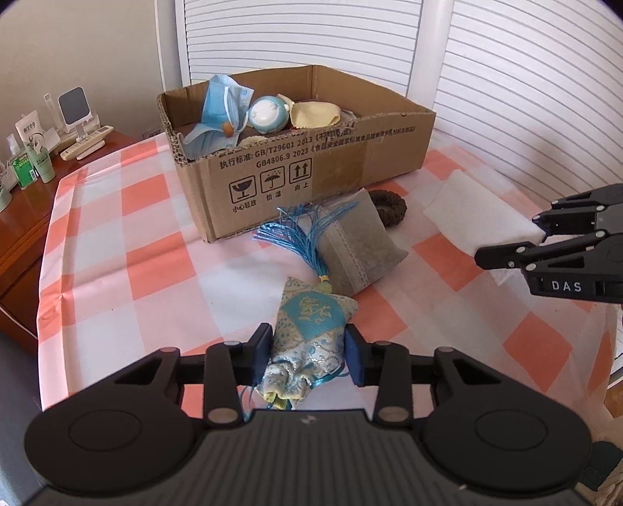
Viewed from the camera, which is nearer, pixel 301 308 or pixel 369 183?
pixel 301 308

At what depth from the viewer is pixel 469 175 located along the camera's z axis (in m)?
0.311

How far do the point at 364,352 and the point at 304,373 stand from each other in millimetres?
38

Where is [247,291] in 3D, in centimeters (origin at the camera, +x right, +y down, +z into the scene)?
(-4.3, 2.2, 19.9)

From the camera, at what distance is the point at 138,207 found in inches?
10.03

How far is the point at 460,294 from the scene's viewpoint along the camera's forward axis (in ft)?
0.661

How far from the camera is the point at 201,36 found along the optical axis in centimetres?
61.3

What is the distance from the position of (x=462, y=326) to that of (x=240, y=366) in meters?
0.161

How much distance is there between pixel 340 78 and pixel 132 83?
2.345 feet

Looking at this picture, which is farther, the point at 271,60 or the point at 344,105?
the point at 271,60

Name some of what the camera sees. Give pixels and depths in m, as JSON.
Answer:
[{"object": "cardboard box", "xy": [312, 176], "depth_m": 0.228}, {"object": "blue embroidered sachet", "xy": [312, 331], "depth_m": 0.133}, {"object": "checked bench", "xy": [117, 241], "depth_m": 0.224}]

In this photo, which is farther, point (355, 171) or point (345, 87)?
point (345, 87)

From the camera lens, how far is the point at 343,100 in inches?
14.72

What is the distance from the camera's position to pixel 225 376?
0.245 ft

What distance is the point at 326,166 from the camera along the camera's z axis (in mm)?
228

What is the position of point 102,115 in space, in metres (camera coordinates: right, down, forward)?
(-0.617, -0.434, 0.627)

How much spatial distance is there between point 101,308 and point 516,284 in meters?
0.344

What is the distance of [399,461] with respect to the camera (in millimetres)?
43
